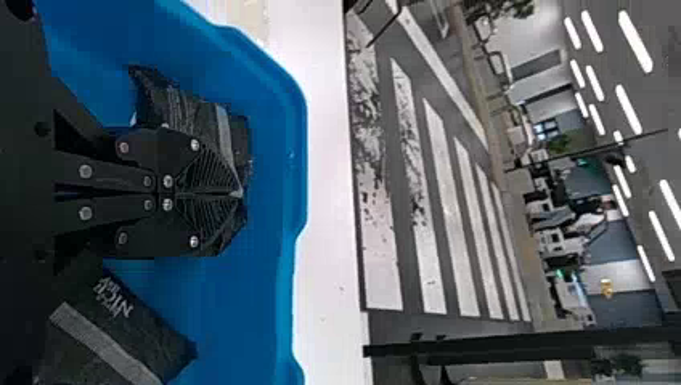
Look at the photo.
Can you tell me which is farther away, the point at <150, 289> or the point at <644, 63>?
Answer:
The point at <644, 63> is further.
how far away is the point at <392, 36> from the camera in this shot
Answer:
Somewhere near 3.49 m.
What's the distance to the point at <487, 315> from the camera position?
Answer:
The point at <487, 315> sits about 3.43 m away.
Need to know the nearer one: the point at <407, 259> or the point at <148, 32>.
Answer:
It looks like the point at <148, 32> is nearer.
